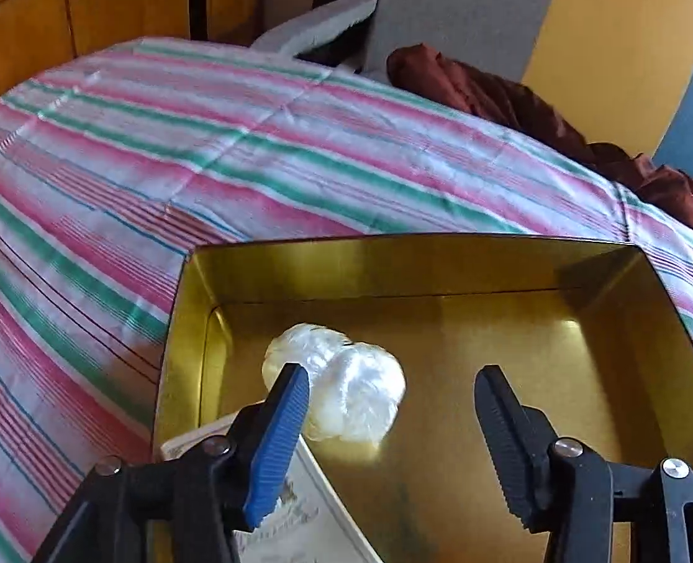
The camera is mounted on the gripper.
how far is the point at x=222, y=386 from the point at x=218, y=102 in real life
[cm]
29.7 centimeters
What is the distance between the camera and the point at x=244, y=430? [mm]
87 millimeters
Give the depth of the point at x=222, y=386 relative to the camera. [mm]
189 millimeters
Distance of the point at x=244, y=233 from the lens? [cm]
25.0 centimeters
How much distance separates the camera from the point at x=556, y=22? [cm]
59.3 centimeters
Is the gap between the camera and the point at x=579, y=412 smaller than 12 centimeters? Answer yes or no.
No
